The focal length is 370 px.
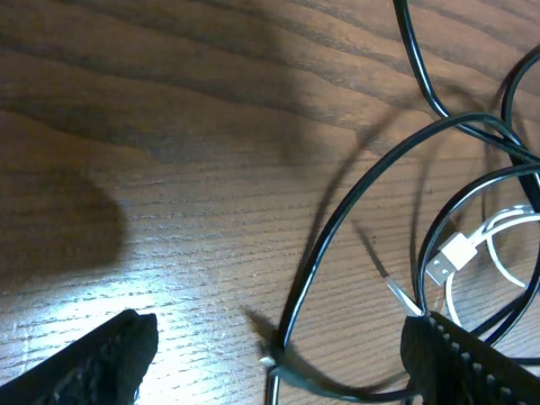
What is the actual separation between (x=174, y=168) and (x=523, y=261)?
0.234 m

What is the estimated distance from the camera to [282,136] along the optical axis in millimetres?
130

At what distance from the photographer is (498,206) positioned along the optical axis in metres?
0.204

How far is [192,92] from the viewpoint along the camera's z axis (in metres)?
0.112

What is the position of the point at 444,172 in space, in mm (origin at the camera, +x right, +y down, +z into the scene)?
(86, -15, 176)

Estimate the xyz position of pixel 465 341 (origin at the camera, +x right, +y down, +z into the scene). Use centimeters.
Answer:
(4.0, 2.9, 7.4)

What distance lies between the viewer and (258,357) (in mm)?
145

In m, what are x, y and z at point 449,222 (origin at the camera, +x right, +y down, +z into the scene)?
(0.093, 0.010, 0.185)

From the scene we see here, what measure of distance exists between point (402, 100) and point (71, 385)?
0.147 metres

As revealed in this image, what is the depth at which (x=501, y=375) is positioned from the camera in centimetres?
6.1

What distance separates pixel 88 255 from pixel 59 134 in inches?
1.38

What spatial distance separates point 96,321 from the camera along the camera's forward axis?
11.2 cm

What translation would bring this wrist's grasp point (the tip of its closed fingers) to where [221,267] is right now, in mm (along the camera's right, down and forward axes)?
(-19, -11, 33)

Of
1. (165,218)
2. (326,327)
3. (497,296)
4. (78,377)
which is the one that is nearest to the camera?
(78,377)

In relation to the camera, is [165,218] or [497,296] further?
[497,296]

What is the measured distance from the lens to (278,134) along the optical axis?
128mm

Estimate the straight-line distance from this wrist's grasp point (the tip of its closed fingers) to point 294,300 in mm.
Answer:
52

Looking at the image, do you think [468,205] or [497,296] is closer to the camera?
[468,205]

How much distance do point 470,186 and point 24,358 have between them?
0.187 m

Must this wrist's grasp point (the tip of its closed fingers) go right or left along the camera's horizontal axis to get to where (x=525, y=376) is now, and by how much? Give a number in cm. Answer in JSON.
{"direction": "right", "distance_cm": 4.2}

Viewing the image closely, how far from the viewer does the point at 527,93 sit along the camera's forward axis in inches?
7.71

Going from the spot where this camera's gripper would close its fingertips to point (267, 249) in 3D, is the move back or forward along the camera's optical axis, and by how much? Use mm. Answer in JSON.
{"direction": "forward", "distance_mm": 41}

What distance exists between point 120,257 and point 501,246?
0.694 ft

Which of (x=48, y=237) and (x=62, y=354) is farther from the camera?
(x=48, y=237)

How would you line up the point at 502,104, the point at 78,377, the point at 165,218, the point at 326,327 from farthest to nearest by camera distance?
the point at 502,104
the point at 326,327
the point at 165,218
the point at 78,377

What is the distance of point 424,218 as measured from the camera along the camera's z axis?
0.175 metres

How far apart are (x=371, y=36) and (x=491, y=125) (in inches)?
3.25
